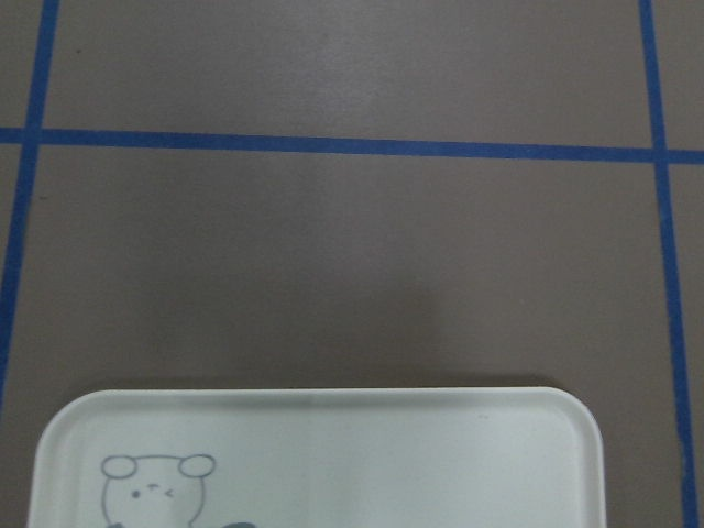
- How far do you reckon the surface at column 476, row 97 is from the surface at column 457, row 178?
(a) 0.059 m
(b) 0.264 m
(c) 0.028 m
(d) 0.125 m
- (a)
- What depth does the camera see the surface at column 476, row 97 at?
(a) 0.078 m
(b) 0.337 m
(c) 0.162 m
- (b)
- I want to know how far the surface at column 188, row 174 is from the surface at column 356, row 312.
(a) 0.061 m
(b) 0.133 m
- (b)
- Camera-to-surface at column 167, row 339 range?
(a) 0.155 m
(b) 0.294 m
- (b)
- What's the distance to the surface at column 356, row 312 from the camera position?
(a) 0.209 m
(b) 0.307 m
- (b)
